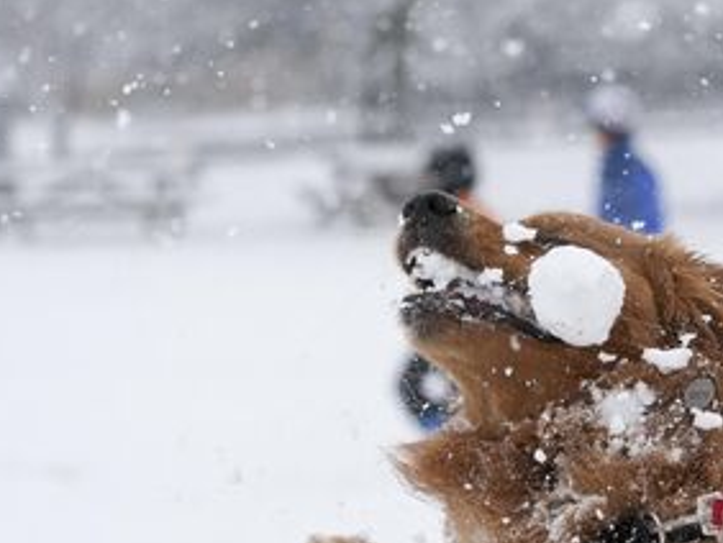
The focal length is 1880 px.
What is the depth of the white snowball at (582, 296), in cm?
318.8
